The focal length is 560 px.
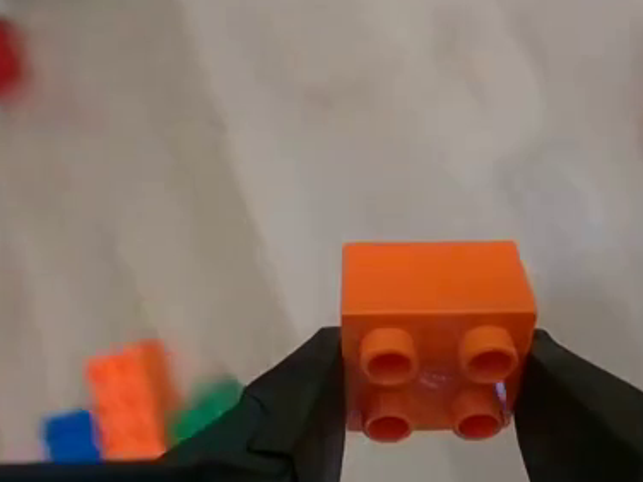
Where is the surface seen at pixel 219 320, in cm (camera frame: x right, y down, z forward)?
(-4.7, 3.7, 26.4)

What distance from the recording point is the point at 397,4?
9.56 inches

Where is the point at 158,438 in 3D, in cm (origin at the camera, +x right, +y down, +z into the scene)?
(-7.1, 8.6, 24.8)

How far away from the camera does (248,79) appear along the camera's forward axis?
0.270 metres

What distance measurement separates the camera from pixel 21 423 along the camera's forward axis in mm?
307

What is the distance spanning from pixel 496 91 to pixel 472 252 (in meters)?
0.146

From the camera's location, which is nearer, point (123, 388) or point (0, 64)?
point (123, 388)

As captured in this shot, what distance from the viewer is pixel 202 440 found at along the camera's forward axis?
0.065m

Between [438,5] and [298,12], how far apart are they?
66 millimetres

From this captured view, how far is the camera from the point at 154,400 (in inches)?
9.95

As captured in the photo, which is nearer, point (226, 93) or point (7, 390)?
point (226, 93)

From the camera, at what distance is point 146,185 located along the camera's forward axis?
0.288 metres

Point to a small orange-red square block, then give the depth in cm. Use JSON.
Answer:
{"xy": [438, 330], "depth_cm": 8.7}

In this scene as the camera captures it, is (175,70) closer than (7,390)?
Yes

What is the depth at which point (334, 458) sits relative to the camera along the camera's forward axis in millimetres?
76

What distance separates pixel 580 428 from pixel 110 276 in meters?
0.262

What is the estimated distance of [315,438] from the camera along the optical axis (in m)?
0.068

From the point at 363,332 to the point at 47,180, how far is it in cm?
27.7
